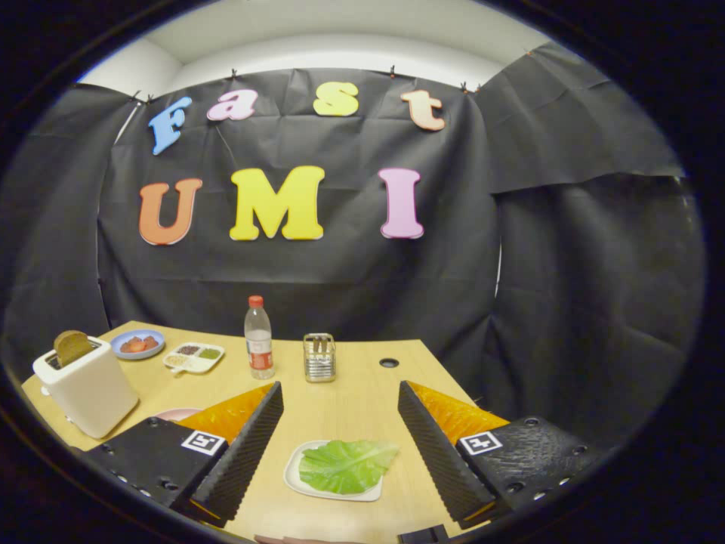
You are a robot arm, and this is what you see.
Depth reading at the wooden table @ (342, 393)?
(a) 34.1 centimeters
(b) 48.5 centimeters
(b)

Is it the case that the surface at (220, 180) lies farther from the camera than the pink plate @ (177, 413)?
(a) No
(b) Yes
(b)

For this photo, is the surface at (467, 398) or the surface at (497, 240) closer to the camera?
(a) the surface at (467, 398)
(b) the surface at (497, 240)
(a)

